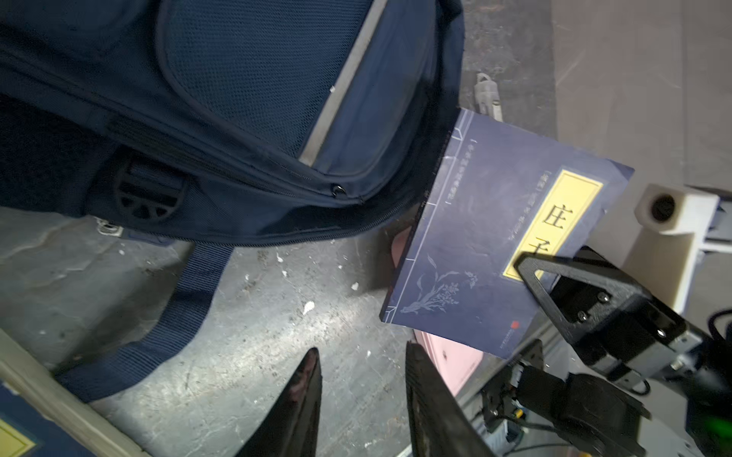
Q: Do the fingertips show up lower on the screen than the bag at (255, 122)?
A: Yes
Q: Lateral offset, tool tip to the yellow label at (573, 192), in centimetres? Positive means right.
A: 15.9
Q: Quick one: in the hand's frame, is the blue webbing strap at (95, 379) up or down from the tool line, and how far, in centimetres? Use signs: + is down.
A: 5.6
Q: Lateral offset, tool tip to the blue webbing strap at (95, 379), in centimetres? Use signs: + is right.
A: -15.3
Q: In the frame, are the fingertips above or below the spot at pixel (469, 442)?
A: Above
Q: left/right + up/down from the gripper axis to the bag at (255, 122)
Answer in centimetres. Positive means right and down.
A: [-6.4, -6.7]
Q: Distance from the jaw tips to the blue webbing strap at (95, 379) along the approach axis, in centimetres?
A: 3.3
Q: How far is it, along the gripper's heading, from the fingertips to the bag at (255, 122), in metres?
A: 0.103
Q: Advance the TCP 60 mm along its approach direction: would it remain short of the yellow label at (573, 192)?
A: Yes
